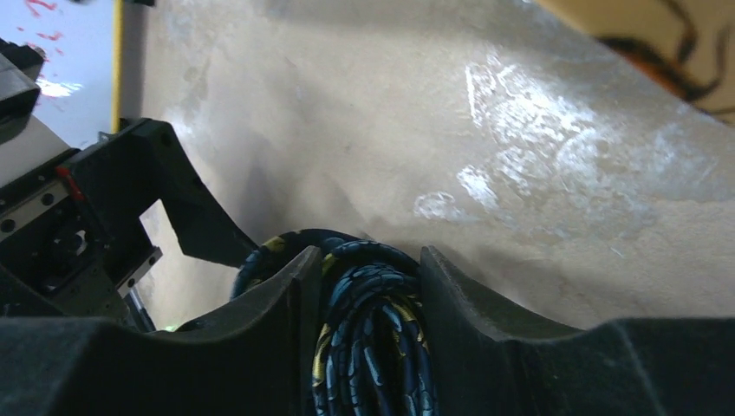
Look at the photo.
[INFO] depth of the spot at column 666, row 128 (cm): 11.3
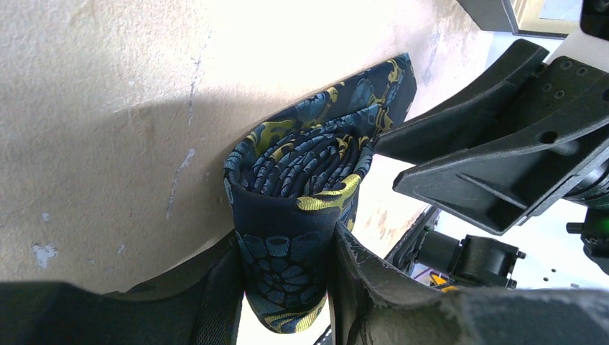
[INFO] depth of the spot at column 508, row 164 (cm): 17.4
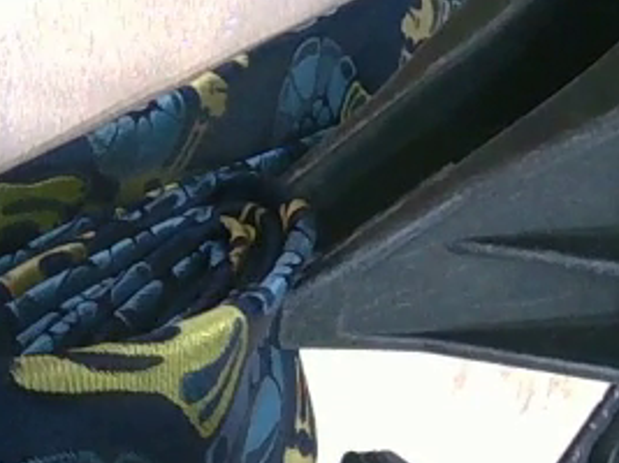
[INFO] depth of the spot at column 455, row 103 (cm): 20.5
